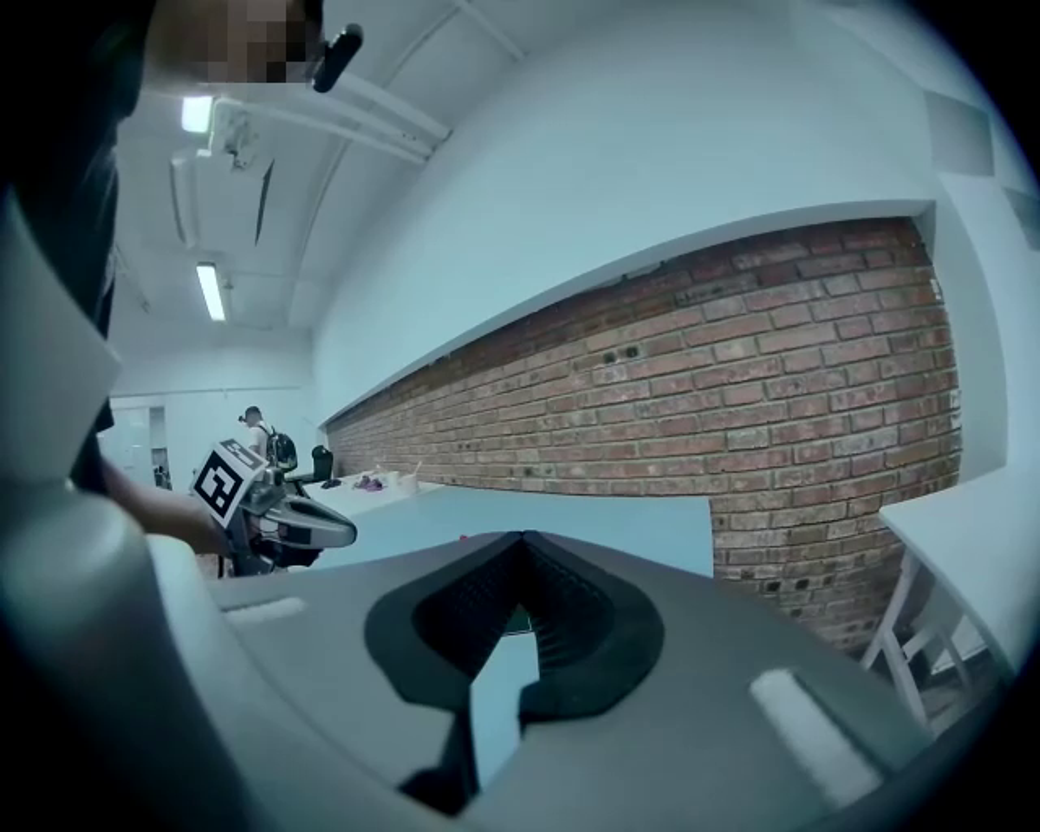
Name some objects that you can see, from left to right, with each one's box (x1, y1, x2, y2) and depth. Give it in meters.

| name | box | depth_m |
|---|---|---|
| black office chair | [312, 445, 333, 483] | 2.356 |
| white cup | [398, 474, 419, 496] | 1.115 |

